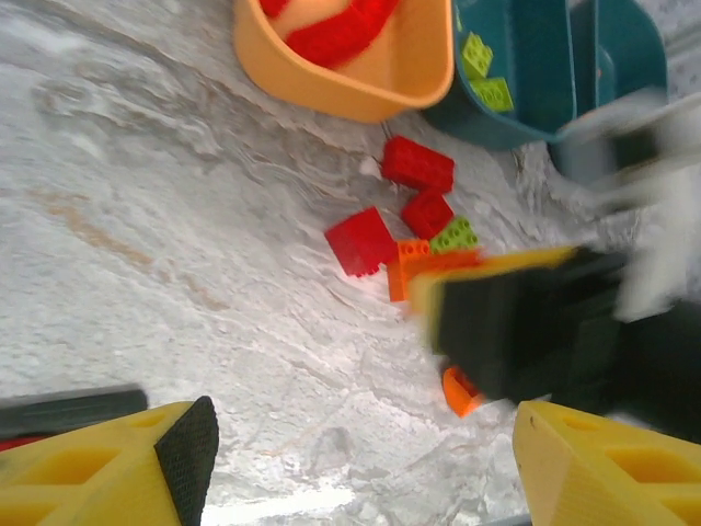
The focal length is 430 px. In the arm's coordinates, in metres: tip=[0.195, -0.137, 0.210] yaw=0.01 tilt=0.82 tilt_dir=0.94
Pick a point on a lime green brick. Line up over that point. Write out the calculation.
Lime green brick: at (493, 90)
Where the gripper would land: (184, 373)
Offset right in the picture ≈ 0.270 m
Offset up in the picture ≈ 0.266 m
Picture right, in the arm's axes = (cos(yaw), sin(yaw)) = (cos(0.01), sin(0.01)) = (1.000, 0.010)
Picture up, in the arm's axes = (-sin(yaw), cos(yaw)) = (-0.010, 1.000)
Move = offset right × picture right + offset up × picture up = 0.270 × (1.000, 0.010) + 0.266 × (-0.010, 1.000) = (0.267, 0.269) m
New position = tip + move = (0.195, -0.137) + (0.267, 0.269) = (0.462, 0.132) m
Distance to move = √(0.267² + 0.269²) = 0.379 m
Lined up to begin with (within 0.02 m)? 0.379 ≥ 0.02, so no
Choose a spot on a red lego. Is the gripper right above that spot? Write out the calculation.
Red lego: at (362, 241)
Where the gripper would land: (184, 373)
Offset right in the picture ≈ 0.107 m
Offset up in the picture ≈ 0.089 m
Picture right, in the arm's axes = (cos(yaw), sin(yaw)) = (cos(0.01), sin(0.01)) = (1.000, 0.010)
Picture up, in the arm's axes = (-sin(yaw), cos(yaw)) = (-0.010, 1.000)
Move = offset right × picture right + offset up × picture up = 0.107 × (1.000, 0.010) + 0.089 × (-0.010, 1.000) = (0.106, 0.090) m
New position = tip + move = (0.195, -0.137) + (0.106, 0.090) = (0.301, -0.047) m
Distance to move = √(0.106² + 0.090²) = 0.139 m
Lined up (within 0.02 m)? 0.139 ≥ 0.02, so no
